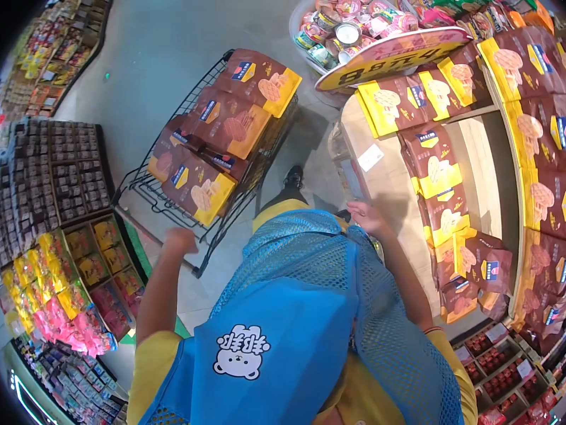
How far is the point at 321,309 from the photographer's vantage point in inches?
8.85

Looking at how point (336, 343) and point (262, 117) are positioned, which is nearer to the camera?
point (336, 343)

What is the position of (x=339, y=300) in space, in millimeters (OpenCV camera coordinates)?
(66, 104, 238)

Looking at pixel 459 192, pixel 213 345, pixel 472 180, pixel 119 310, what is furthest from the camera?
pixel 119 310

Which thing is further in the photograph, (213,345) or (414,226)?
(414,226)

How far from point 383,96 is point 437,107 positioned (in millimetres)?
201

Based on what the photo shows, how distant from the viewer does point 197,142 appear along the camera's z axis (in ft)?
2.290

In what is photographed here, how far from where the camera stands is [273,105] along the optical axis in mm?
650

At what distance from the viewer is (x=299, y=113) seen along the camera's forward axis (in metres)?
1.368

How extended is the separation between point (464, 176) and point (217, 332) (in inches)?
32.07

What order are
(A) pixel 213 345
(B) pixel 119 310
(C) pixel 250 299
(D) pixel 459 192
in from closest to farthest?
(A) pixel 213 345, (C) pixel 250 299, (D) pixel 459 192, (B) pixel 119 310

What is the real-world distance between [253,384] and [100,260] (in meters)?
1.996

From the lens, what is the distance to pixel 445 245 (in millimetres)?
618

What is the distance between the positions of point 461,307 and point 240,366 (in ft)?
3.352

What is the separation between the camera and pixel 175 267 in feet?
1.408

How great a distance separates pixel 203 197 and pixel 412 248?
2.490ft

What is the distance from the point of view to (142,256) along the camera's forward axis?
1.759 m

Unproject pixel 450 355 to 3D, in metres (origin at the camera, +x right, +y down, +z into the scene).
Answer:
(0.261, 0.227, 0.211)

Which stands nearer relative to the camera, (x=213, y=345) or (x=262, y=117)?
(x=213, y=345)

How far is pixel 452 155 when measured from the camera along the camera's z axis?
0.554m

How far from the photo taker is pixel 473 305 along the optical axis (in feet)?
2.191

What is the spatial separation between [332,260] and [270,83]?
591 mm

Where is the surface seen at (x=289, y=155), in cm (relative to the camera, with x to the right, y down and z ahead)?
(3.9, -38.1, 143.5)
